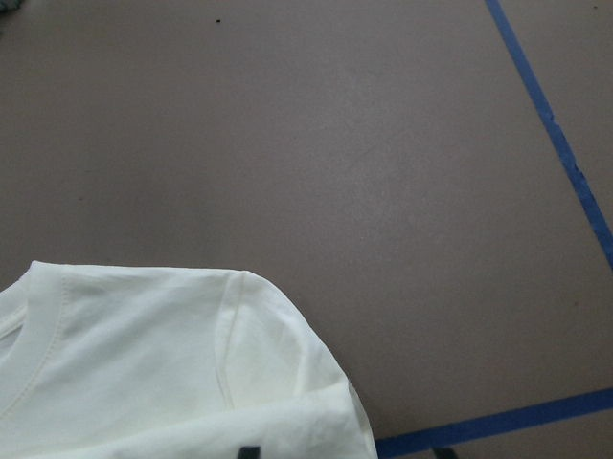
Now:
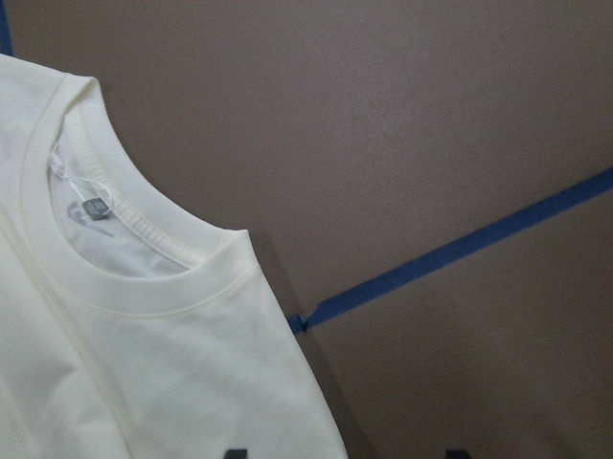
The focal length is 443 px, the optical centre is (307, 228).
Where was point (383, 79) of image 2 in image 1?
[333, 252]
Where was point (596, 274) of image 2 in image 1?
out of view
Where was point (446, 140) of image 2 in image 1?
[374, 334]
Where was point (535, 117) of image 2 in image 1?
[461, 334]
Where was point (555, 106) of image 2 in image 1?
[481, 328]
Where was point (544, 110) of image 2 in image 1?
[471, 329]
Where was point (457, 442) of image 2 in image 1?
out of view
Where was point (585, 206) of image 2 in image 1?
[483, 441]
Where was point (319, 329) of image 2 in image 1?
out of view
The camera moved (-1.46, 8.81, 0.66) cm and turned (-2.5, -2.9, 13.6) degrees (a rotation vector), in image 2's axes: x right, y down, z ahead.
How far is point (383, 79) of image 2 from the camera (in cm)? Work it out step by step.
Same point in image 1: (333, 252)
Lens distortion: small
With the camera's turn undone = (333, 252) rotated by (2.5, 2.9, -13.6) degrees = (358, 223)
Disparity in y = 223 - 79 = 144 px
Pixels from centre = 223 - 228 = -5 px
Depth = (focal length × move down - pixels from centre × move ahead) / disparity = (443 × 8.81 - (-5) × 0.66) / 144 = (3902.83 - (-3.3)) / 144 = 3906.13 / 144 = 27.1 cm
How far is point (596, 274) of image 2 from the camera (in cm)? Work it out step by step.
Same point in image 1: out of view, so can't triangulate
Depth by eye ≈ 21.4 cm
